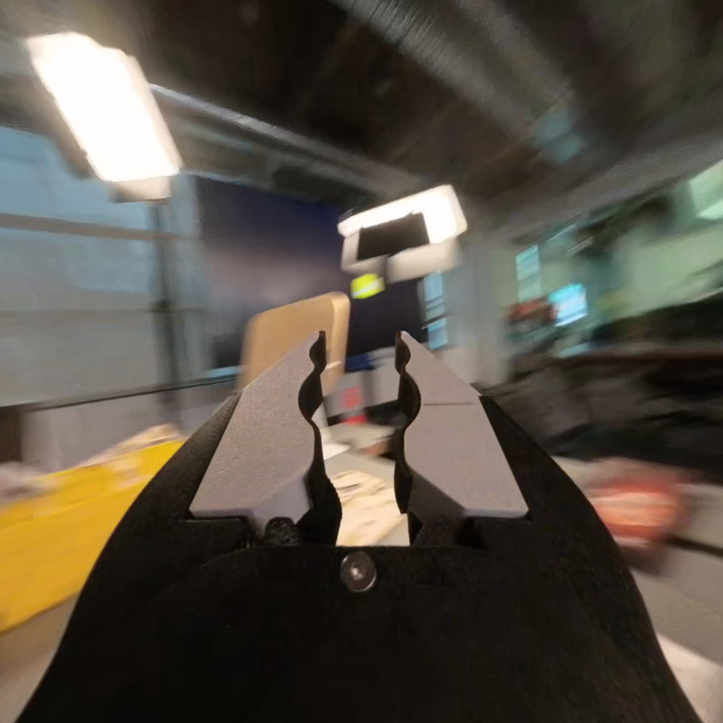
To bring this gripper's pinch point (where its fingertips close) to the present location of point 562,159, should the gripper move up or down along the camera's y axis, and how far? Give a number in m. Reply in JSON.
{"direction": "up", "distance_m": 2.261}

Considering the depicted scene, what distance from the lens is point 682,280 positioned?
4495 mm

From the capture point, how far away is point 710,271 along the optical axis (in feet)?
14.021

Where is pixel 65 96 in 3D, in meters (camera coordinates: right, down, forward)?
(-0.774, -0.692, 0.793)

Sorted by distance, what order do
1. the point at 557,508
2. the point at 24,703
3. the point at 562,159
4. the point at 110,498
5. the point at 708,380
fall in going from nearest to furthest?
the point at 557,508
the point at 24,703
the point at 110,498
the point at 708,380
the point at 562,159

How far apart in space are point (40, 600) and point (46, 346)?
2741 mm

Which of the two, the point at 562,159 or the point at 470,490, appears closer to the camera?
the point at 470,490

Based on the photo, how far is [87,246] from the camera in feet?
7.747

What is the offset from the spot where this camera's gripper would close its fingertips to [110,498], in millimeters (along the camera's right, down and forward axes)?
(-296, 176, 206)

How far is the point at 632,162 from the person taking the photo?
12.151 ft

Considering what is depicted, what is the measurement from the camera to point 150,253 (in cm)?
260.9

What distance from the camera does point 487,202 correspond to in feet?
14.830

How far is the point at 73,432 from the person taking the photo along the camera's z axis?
2228 millimetres

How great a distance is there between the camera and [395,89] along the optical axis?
2629 millimetres

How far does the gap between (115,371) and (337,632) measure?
10.140ft

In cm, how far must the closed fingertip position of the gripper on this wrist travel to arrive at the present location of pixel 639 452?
275.6

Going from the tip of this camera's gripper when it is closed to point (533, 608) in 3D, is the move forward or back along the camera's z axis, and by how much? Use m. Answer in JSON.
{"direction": "back", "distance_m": 0.107}

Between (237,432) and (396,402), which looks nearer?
(237,432)

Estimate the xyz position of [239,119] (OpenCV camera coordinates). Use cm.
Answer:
(-93.7, -185.7, 232.5)

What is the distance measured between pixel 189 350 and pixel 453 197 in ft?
12.545

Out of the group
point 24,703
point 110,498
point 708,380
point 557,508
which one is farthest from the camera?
point 708,380

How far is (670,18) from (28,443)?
203.62 inches

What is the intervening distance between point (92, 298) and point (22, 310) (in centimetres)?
39.3

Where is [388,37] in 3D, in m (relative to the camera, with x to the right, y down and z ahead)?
(0.163, -1.933, 1.808)

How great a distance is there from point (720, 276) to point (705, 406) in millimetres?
3515

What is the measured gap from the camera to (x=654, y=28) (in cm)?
207.5

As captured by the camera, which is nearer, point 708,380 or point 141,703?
point 141,703
